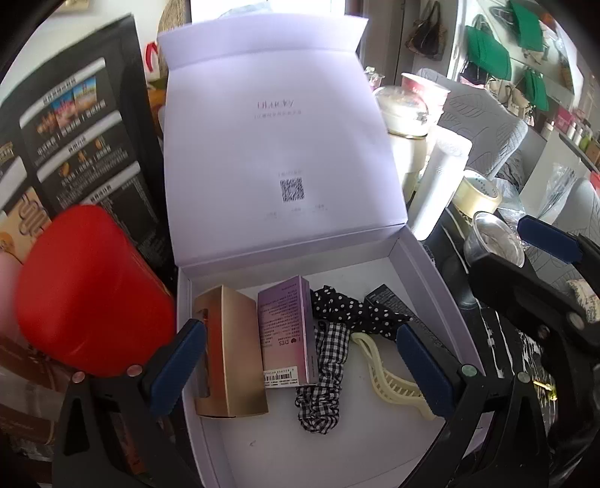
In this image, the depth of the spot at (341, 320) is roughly 18.9 cm.
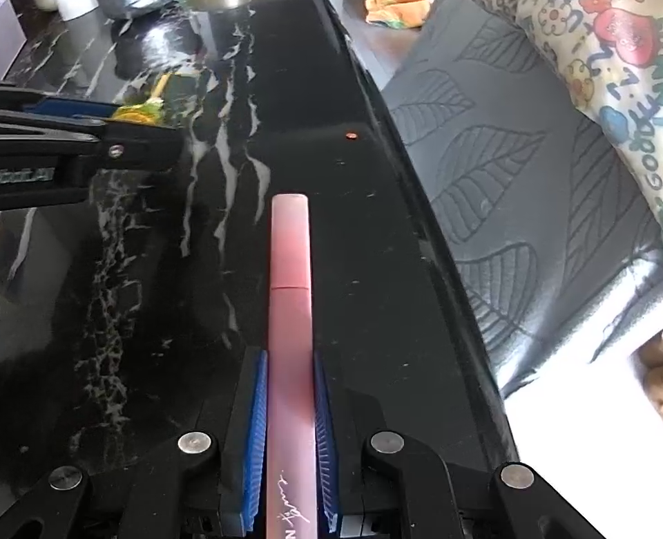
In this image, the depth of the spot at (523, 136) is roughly 29.1 cm.
